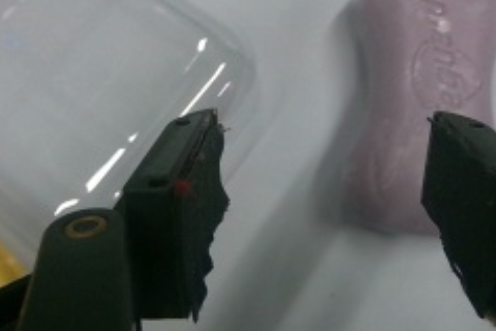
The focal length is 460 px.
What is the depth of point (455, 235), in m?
0.087
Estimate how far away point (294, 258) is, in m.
0.154
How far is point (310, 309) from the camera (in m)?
0.149
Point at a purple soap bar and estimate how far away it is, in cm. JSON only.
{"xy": [427, 11], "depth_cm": 14.5}
